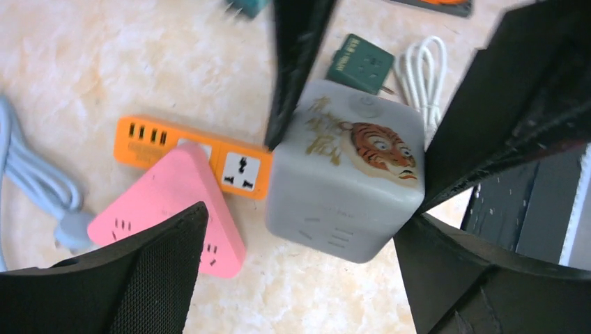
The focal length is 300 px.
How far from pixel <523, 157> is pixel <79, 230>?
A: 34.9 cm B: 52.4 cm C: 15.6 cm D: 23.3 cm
A
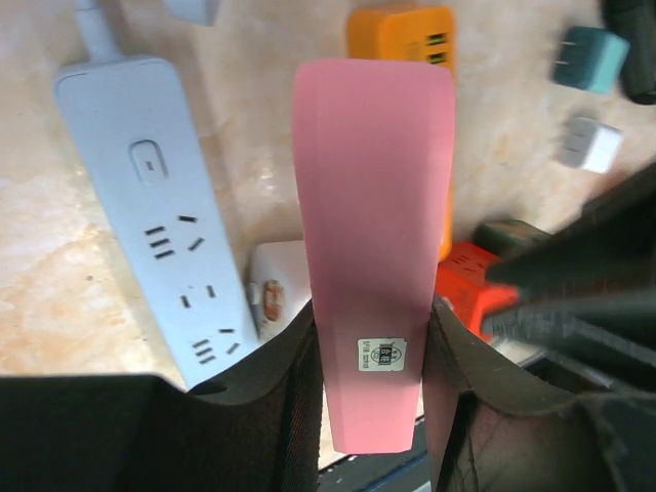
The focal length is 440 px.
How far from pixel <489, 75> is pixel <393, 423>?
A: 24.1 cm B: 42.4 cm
A
